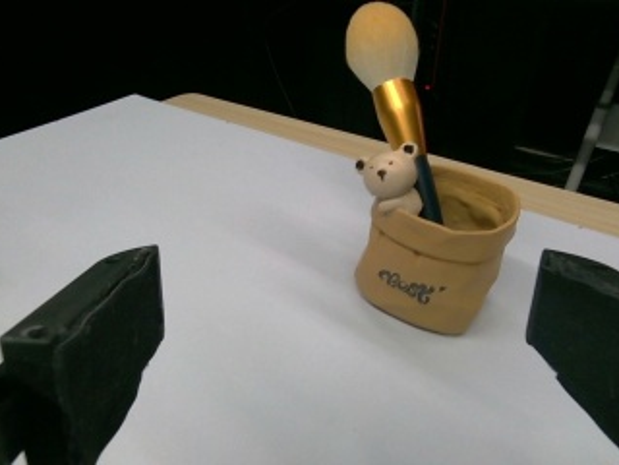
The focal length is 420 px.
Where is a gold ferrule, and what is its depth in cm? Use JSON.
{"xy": [395, 99], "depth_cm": 24.1}
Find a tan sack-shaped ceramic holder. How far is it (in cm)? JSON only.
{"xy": [428, 270], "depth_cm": 22.3}
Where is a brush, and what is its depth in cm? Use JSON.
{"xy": [382, 35], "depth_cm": 23.7}
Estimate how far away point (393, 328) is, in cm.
25.5
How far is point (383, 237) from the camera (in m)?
0.235
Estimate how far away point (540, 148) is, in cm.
182.3
